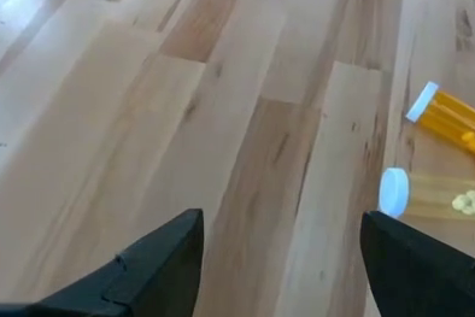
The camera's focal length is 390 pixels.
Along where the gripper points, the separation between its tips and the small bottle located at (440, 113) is 0.140 m.
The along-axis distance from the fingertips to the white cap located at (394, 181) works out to 0.098 m.
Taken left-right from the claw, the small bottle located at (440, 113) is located 0.105 m to the right.
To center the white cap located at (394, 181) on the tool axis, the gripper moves 0.065 m to the right and 0.027 m down.
